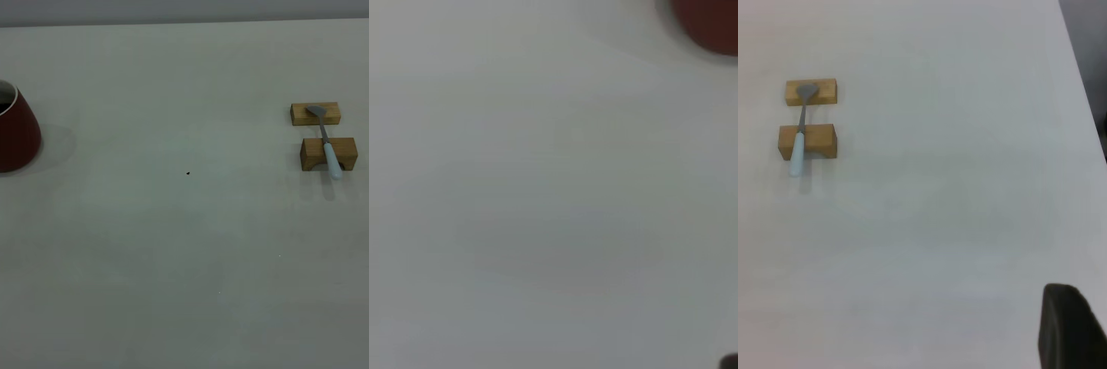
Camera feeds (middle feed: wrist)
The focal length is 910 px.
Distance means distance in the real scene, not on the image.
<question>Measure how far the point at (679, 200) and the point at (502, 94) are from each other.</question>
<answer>12.6 centimeters</answer>
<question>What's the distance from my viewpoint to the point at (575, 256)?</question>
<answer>50.8 centimeters</answer>
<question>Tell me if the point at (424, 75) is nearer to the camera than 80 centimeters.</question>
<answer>yes</answer>
